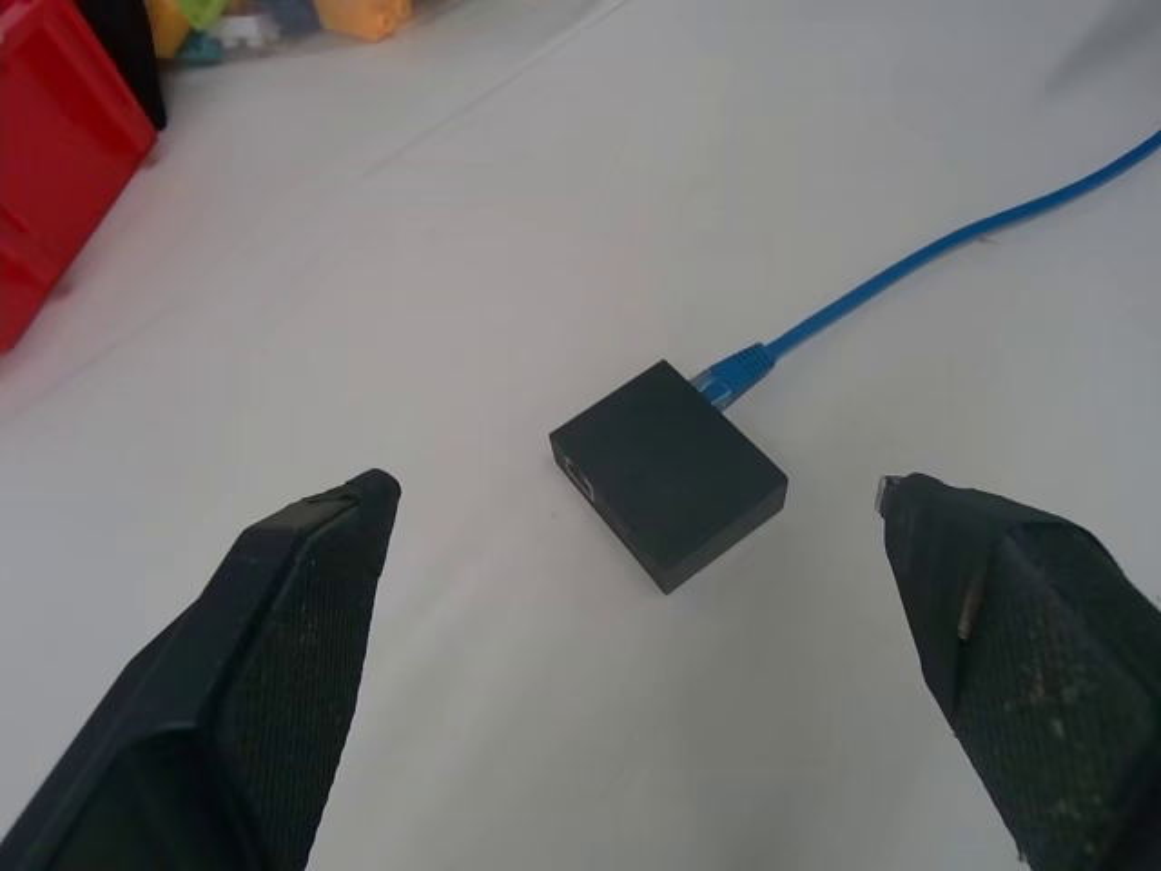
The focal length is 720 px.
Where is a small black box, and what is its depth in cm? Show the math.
Location: (663, 467)
Opposite edges: (610, 395), (732, 543)
Span in the image = √((732 − 610)² + (543 − 395)²) = 192 px
Physical span ≈ 5.3 cm
Distance from the camera = focal length × physical span ÷ span in the image = 720 × 5.3 ÷ 192 = 19.9 cm
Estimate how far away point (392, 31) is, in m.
0.380
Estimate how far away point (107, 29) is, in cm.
33.6
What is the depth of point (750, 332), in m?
0.233
